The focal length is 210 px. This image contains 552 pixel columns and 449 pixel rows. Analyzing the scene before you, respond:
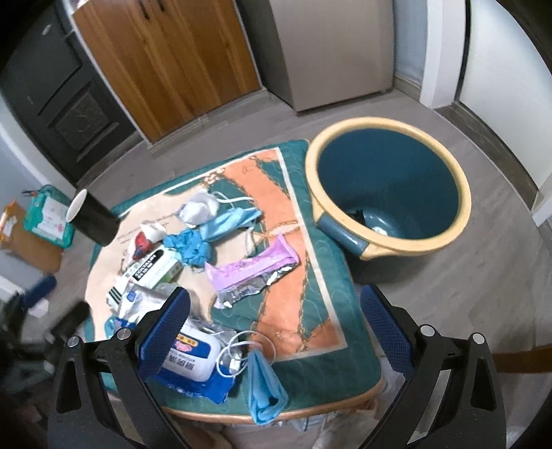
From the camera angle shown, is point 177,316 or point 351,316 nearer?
point 177,316

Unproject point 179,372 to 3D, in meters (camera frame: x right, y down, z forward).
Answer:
(-0.107, 0.158, 0.177)

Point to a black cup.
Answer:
(92, 214)

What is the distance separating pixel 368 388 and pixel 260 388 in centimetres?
11.4

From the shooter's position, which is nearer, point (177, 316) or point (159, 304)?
point (177, 316)

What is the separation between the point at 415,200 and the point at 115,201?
118.7cm

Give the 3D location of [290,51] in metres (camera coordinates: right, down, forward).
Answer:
(0.048, -0.603, 0.541)

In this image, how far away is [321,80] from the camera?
26.21 inches

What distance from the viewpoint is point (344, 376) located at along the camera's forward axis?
0.569ft

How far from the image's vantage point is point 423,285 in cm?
40.1

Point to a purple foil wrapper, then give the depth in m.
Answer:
(251, 272), 0.233 m

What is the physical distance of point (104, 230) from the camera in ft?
1.115

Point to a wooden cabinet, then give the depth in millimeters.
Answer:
(165, 62), 563 millimeters

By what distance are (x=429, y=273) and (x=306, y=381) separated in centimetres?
41.3

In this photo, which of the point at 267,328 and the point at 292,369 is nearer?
the point at 292,369

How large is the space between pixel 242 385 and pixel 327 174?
0.340 m

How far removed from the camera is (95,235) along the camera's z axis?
32.5cm

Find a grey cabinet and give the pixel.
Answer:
(331, 48)

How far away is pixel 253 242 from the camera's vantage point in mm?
284

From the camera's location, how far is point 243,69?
2.405 ft

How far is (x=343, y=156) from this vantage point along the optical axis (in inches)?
14.17
